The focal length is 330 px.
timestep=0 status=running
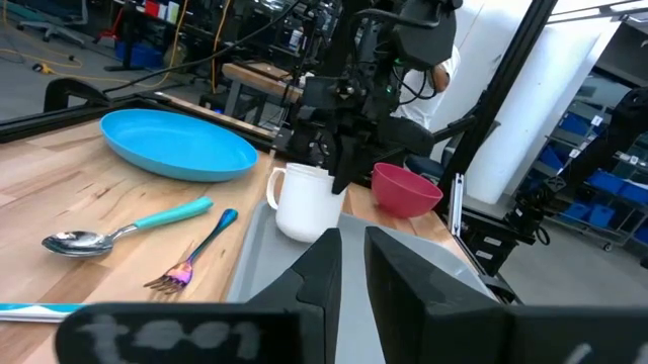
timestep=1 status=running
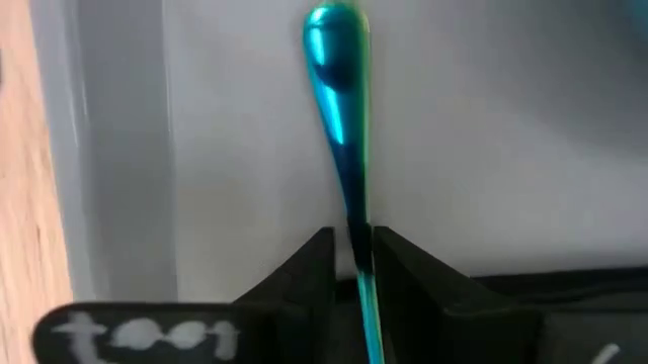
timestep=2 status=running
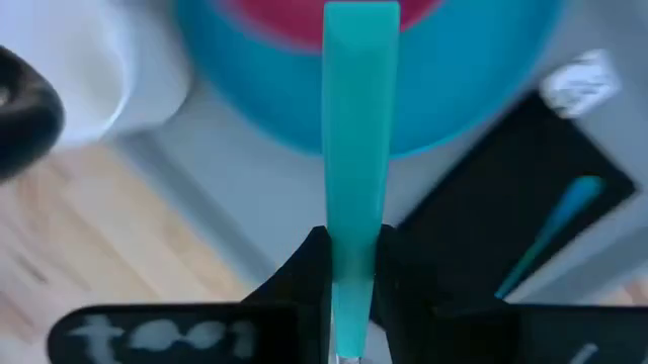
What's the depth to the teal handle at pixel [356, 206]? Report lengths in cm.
~9.2cm.
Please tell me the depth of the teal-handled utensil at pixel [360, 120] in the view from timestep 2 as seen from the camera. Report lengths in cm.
~8.0cm.
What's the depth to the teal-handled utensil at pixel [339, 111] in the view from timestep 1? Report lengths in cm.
~10.1cm.
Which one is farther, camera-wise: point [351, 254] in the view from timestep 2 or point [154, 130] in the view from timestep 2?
Point [154, 130] in the view from timestep 2.
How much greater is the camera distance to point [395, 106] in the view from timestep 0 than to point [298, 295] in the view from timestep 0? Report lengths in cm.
~32.7cm.
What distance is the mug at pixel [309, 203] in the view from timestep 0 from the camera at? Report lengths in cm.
~42.8cm.
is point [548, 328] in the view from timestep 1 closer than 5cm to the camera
Yes.
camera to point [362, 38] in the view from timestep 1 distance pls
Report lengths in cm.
~9.6cm.
